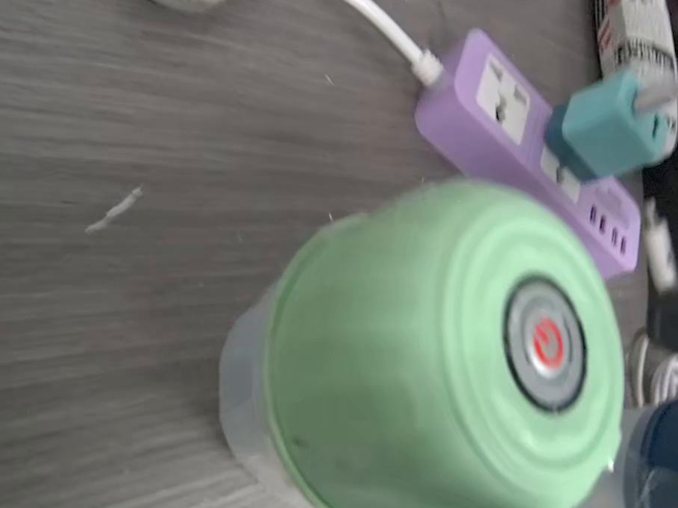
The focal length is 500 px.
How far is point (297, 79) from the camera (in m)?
0.22
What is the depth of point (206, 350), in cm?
17.7
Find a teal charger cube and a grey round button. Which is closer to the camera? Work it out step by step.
Teal charger cube: at (606, 139), depth ~ 25.0 cm
Grey round button: at (542, 322), depth ~ 10.4 cm
Depths: 10.4 < 25.0
Answer: grey round button
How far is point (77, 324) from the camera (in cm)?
15.5
